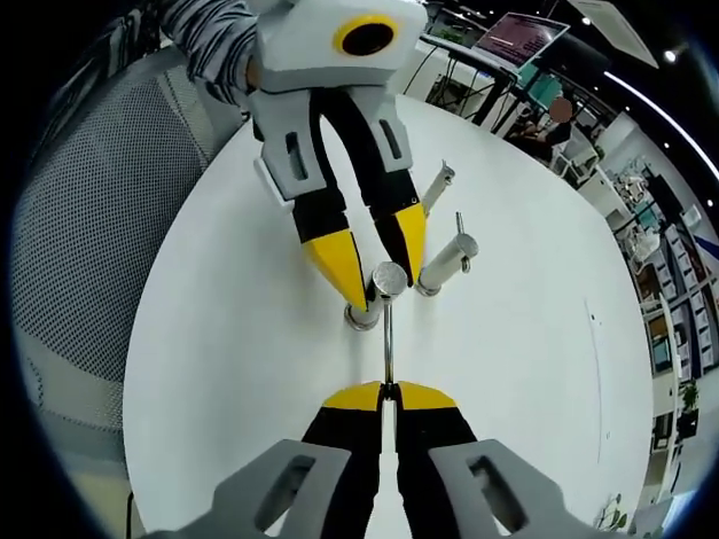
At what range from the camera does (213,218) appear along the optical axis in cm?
18.7

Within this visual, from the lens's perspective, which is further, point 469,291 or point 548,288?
point 548,288

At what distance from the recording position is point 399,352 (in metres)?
0.170

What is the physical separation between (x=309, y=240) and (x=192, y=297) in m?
0.116

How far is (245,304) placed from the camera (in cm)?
16.1

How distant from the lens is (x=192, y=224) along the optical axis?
0.586ft

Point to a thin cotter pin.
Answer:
(387,337)

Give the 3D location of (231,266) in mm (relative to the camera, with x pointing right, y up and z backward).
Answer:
(-100, 3, -171)

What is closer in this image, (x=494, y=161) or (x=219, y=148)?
(x=219, y=148)

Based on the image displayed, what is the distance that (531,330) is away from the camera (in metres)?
0.211

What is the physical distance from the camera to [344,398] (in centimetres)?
9.1

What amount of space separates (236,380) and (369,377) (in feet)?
0.301

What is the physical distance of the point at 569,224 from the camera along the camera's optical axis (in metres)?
0.380

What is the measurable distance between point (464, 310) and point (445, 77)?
1993 millimetres

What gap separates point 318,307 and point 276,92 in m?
0.141

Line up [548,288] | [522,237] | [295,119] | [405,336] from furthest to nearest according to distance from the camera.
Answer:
[522,237], [548,288], [405,336], [295,119]

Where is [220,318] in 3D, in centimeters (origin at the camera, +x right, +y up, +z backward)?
(-9.9, -3.4, -15.1)

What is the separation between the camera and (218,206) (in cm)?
19.3
